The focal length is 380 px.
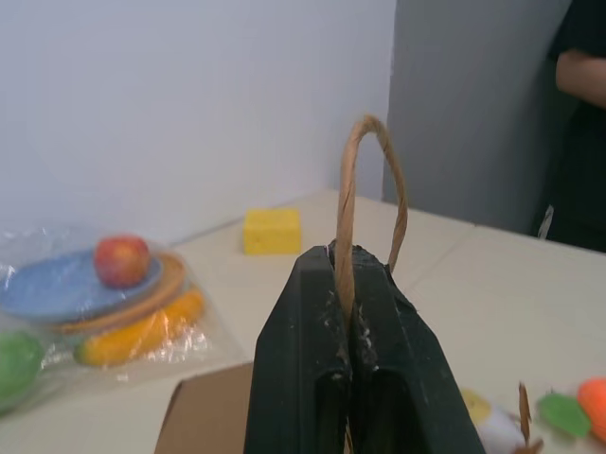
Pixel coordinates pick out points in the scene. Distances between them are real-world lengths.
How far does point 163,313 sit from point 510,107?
87.7cm

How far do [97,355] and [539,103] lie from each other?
987 mm

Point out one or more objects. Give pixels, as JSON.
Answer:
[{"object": "handle", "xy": [350, 181]}, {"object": "person", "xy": [578, 95]}]

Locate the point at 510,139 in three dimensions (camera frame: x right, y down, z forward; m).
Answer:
(0.501, -0.214, 0.891)

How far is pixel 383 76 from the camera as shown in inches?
37.60

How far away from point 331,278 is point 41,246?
21.98 inches

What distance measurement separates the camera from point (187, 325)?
42.8cm

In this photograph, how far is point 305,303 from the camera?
6.7 centimetres

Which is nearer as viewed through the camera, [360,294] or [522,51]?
[360,294]

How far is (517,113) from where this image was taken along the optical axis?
2.853 feet

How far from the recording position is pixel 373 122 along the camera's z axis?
0.08 m

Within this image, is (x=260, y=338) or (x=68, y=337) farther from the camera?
(x=68, y=337)

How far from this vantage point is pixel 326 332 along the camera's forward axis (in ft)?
0.20

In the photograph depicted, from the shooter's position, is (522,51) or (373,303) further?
(522,51)

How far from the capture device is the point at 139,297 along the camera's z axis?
0.41 meters

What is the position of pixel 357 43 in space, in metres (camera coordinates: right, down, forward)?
(0.126, -0.426, 0.854)

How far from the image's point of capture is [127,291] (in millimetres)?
415

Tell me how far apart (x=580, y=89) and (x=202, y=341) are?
0.91 meters
